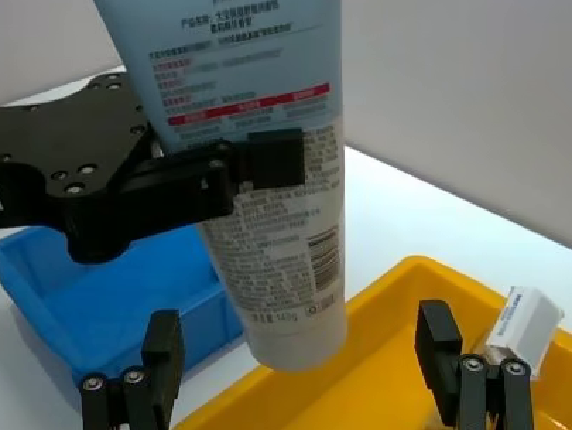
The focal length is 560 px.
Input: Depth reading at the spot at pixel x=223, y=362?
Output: Somewhere near 44.2 centimeters.
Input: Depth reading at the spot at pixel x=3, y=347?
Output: Somewhere near 45.2 centimeters.
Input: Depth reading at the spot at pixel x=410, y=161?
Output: Somewhere near 65.0 centimeters.
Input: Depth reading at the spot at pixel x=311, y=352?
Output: Somewhere near 24.1 centimeters.
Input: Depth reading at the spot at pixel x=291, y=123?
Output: Somewhere near 17.4 centimeters.
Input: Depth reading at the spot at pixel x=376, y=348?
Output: Somewhere near 43.9 centimeters.
